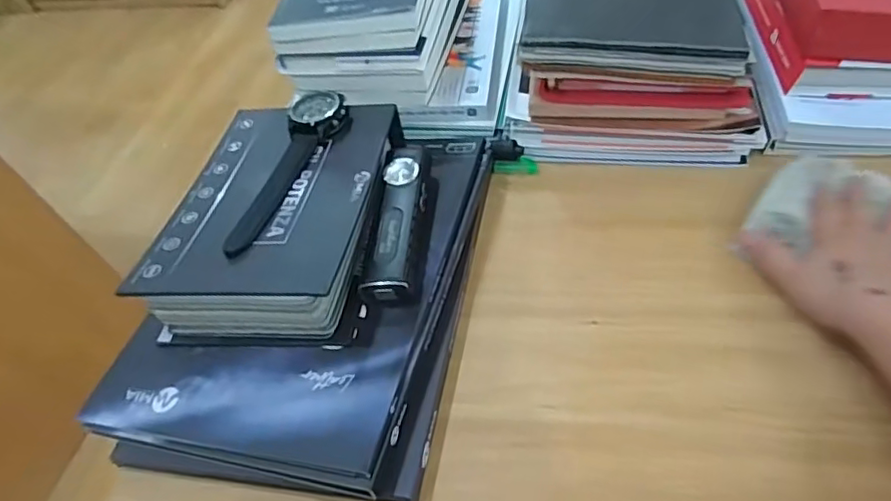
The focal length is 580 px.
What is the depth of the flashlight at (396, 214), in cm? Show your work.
Opposite edges: (418, 145), (386, 301)
Real size ≈ 12.2 cm
Size in pixels = √((418 − 386)² + (301 − 145)²) = 159 px
Depth = focal length × real size ÷ size in pixels = 580 × 12.2 ÷ 159 = 44.5 cm
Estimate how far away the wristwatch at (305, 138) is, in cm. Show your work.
Opposite edges: (342, 96), (223, 248)
Real size ≈ 14.7 cm
Size in pixels = √((342 − 223)² + (248 − 96)²) = 193 px
Depth = focal length × real size ÷ size in pixels = 580 × 14.7 ÷ 193 = 44.2 cm
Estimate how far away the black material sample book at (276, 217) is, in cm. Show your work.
Opposite edges: (119, 294), (394, 108)
Real size ≈ 25.8 cm
Size in pixels = √((394 − 119)² + (294 − 108)²) = 332 px
Depth = focal length × real size ÷ size in pixels = 580 × 25.8 ÷ 332 = 45.1 cm
